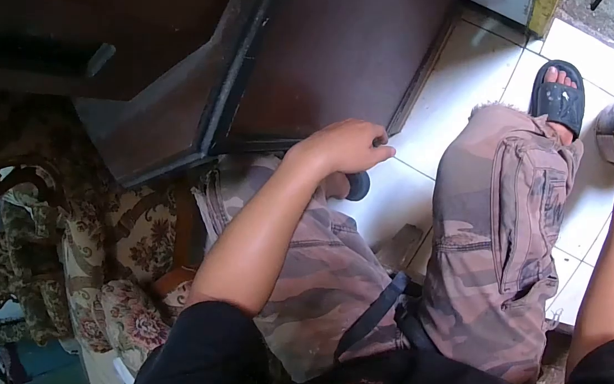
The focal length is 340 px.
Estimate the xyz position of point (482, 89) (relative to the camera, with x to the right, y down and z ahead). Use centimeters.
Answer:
(42.3, -24.1, 72.2)

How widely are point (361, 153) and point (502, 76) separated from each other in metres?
0.538

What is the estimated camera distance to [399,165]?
34.52 inches

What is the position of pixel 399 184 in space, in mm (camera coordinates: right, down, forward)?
(247, -18, 895)

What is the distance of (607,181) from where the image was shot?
23.44 inches

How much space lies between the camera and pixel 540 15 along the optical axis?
48.2 centimetres

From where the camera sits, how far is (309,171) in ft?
1.242

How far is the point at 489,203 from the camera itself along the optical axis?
29.7 cm

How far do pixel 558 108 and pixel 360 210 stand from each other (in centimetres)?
57.5

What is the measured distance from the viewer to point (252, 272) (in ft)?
1.247

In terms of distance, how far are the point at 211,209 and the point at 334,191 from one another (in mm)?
415

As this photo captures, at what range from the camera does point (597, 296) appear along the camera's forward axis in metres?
0.350

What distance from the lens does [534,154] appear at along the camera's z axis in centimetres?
28.4

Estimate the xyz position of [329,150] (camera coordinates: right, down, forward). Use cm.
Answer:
(2.5, -4.7, 38.5)

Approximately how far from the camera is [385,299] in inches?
19.01
